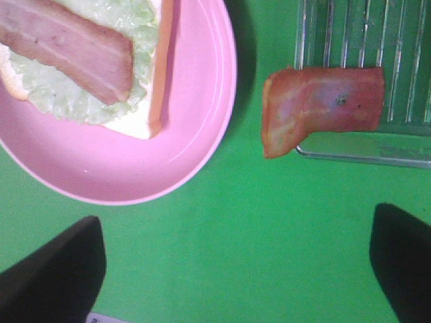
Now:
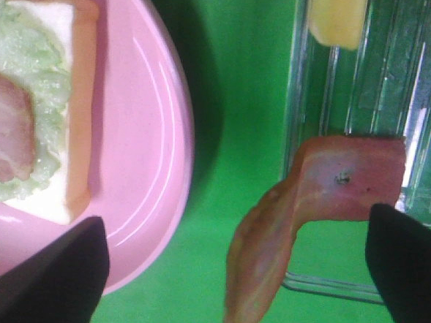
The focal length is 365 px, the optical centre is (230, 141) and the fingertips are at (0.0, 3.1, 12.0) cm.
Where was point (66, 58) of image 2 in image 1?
[157, 16]
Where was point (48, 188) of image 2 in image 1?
[137, 111]
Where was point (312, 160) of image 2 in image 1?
[317, 83]
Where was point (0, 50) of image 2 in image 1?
[116, 13]
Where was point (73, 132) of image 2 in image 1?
[157, 70]
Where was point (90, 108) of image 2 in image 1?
[166, 58]
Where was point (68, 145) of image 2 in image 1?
[153, 78]
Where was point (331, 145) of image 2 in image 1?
[331, 74]
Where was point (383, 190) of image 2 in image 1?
[369, 106]
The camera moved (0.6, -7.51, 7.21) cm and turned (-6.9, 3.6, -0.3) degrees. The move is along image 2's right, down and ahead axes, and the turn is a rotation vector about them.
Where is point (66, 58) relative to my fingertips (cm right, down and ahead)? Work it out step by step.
In image 1: (157, 16)
Lens distortion: small
Without the rotation = (157, 16) rotated by (6.9, -3.6, 0.3) degrees = (129, -38)
Disparity in y = -38 - 58 = -96 px
Pixels from centre = -38 - 141 = -179 px
Depth = (focal length * move down - pixels from centre * move ahead) / disparity = (365 * (-7.51) - (-179) * 7.21) / (-96) = (-2741.15 - (-1290.59)) / (-96) = -1450.56 / (-96) = 15.1 cm
Right of the camera = (x - centre x) * depth / focal length = (66 - 230) * 15.1 / 365 = -6.8 cm
Down from the camera = (y - centre y) * depth / focal length = (58 - 141) * 15.1 / 365 = -3.4 cm
From the fingertips = (right, down, depth) - fingertips = (-6.8, -3.4, 15.1) - (0.0, 3.1, 12.0) = (-6.8, -6.5, 3.1) cm
Between the fingers? no
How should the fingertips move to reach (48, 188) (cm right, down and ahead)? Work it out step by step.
In image 1: (137, 111)
Lens distortion: small
Without the rotation = (137, 111) rotated by (6.9, -3.6, 0.3) degrees = (111, 65)
Disparity in y = 65 - 188 = -123 px
Pixels from centre = 65 - 141 = -76 px
Depth = (focal length * move down - pixels from centre * move ahead) / disparity = (365 * (-7.51) - (-76) * 7.21) / (-123) = (-2741.15 - (-547.96)) / (-123) = -2193.19 / (-123) = 17.8 cm
Right of the camera = (x - centre x) * depth / focal length = (48 - 230) * 17.8 / 365 = -8.9 cm
Down from the camera = (y - centre y) * depth / focal length = (188 - 141) * 17.8 / 365 = 2.3 cm
From the fingertips = (right, down, depth) - fingertips = (-8.9, 2.3, 17.8) - (0.0, 3.1, 12.0) = (-8.9, -0.8, 5.8) cm
Between the fingers? no
